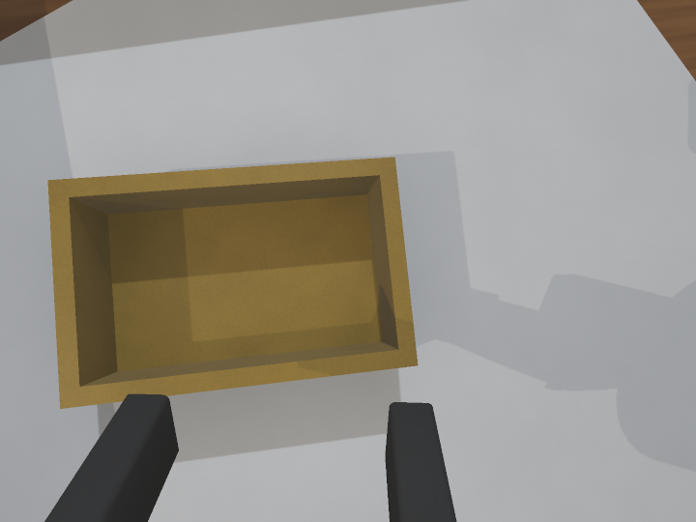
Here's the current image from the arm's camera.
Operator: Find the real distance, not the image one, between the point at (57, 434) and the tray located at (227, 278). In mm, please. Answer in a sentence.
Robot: The direct distance between the point at (57, 434) and the tray located at (227, 278) works out to 88 mm.
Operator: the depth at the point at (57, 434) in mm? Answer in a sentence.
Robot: The distance from the camera to the point at (57, 434) comes out to 178 mm.
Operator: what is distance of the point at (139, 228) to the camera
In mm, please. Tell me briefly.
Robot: The depth of the point at (139, 228) is 184 mm.
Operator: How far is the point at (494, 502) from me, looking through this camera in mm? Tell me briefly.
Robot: The scene depth at the point at (494, 502) is 194 mm.
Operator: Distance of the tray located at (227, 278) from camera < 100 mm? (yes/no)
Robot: no
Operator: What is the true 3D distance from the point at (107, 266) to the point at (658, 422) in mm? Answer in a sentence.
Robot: From the point at (107, 266) to the point at (658, 422) it is 245 mm.
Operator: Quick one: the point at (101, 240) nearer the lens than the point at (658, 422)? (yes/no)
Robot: yes
